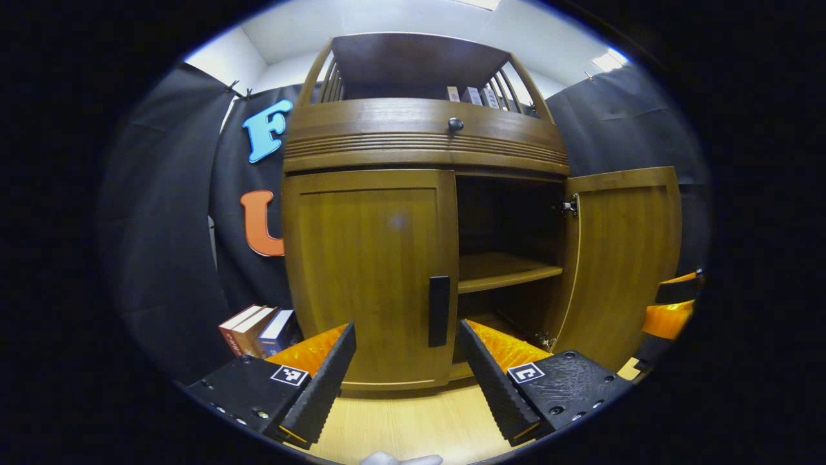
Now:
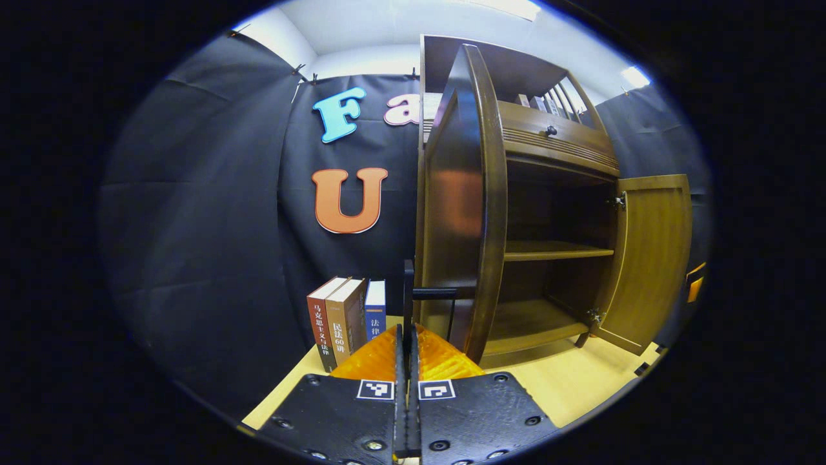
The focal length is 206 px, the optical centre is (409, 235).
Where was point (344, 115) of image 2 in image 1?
[270, 131]
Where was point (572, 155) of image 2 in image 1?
[494, 156]
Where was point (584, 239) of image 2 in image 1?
[529, 251]
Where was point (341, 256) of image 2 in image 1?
[275, 279]
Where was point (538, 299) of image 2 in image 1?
[483, 315]
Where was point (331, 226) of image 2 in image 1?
[261, 249]
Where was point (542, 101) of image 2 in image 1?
[477, 92]
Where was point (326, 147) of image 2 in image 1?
[253, 167]
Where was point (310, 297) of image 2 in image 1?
[221, 327]
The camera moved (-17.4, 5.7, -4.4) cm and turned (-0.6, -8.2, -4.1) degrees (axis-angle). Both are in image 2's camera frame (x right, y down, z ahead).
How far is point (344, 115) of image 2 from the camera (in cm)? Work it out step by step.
In image 1: (270, 131)
Lens distortion: too large to triangulate
Depth by eye ≈ 74.7 cm
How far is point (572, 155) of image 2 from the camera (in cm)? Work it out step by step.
In image 1: (494, 156)
Lens distortion: too large to triangulate
Depth by eye ≈ 32.0 cm
